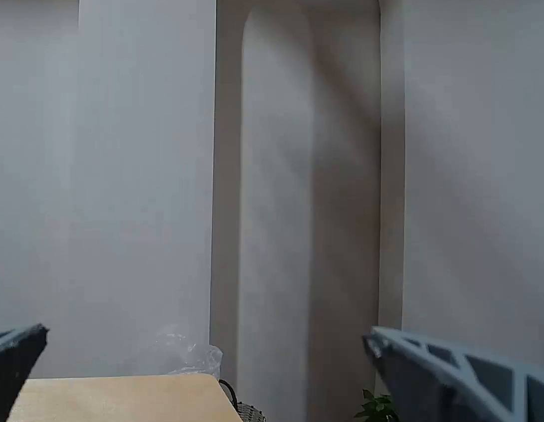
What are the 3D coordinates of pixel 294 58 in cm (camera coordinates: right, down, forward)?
(10.8, -64.6, 205.0)

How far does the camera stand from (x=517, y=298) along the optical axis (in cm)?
220.9

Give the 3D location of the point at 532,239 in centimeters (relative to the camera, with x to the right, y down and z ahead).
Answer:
(118.6, 13.3, 223.5)

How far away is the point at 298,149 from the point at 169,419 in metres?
1.645

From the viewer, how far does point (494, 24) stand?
2163 millimetres

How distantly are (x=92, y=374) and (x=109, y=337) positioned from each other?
0.471 ft

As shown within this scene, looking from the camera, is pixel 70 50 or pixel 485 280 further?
pixel 485 280

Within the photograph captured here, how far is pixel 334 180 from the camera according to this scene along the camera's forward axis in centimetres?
211.8

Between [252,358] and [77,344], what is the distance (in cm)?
73.3

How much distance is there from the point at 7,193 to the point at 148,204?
54.1cm

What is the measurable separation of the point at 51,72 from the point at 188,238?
32.31 inches

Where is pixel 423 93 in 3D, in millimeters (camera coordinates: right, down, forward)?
(632, -481, 2032)

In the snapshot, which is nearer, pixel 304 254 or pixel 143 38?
pixel 143 38

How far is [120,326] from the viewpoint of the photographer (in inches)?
64.68

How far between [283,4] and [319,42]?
221 mm

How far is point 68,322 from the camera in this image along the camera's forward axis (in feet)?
5.195

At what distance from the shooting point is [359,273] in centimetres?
216.4

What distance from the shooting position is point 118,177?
64.21 inches

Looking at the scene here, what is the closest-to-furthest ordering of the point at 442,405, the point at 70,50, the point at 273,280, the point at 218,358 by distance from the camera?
the point at 442,405, the point at 218,358, the point at 70,50, the point at 273,280

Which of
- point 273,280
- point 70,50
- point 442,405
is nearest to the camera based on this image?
point 442,405

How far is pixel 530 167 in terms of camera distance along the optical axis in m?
2.228

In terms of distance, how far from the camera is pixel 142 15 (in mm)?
1646

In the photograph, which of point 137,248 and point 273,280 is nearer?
point 137,248
